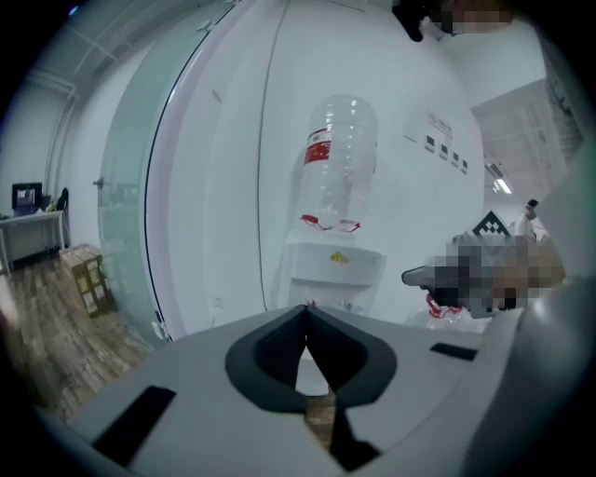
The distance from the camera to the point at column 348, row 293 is 42.5 cm.
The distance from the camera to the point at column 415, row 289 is 74.2 cm.
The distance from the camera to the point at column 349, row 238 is 44.6 cm.
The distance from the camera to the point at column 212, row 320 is 72.1 cm.
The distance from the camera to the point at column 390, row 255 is 68.6 cm.
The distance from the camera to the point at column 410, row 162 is 58.8 cm.
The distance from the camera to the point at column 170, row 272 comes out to 42.8 cm.
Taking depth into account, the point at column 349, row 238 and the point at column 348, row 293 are 17.9 cm apart.
